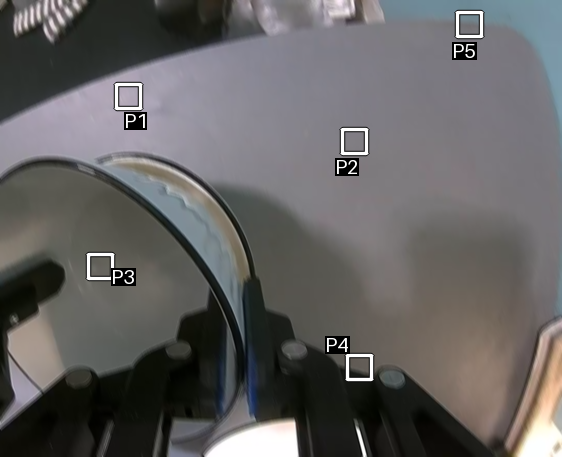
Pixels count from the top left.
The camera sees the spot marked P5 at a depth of 15.3 cm.
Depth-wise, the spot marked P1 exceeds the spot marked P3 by 3.6 cm.
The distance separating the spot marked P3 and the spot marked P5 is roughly 26.6 cm.
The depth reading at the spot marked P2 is 16.8 cm.
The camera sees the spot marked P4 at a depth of 19.0 cm.
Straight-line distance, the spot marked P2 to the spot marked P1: 13.8 cm.
